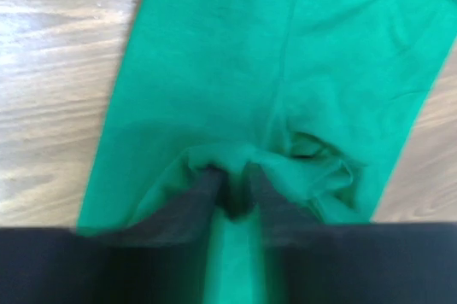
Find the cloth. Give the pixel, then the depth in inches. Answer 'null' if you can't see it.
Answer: (272,49), 8.3 inches
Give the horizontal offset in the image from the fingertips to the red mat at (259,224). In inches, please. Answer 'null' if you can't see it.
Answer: null
